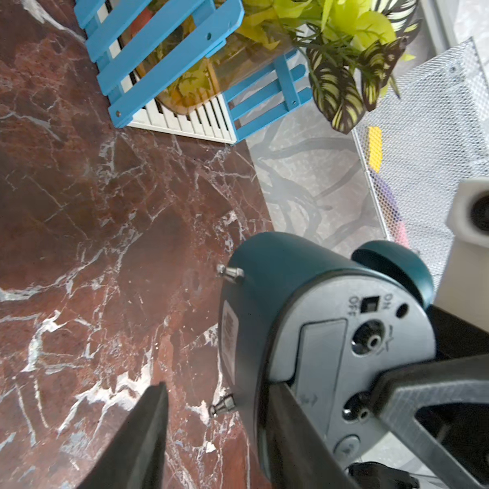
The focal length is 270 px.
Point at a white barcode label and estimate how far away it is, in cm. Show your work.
Pixel: (230, 323)
Opposite edges: (228, 372), (230, 305)
Apparent span = sqrt((230 - 228)^2 + (372 - 305)^2) = 67 px
True span: about 2.8 cm
Distance = focal length * true span / apparent span = 270 * 2.8 / 67 = 11.3 cm
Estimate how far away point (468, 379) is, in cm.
10.4
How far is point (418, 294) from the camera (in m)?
0.115
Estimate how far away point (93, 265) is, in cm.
24.6
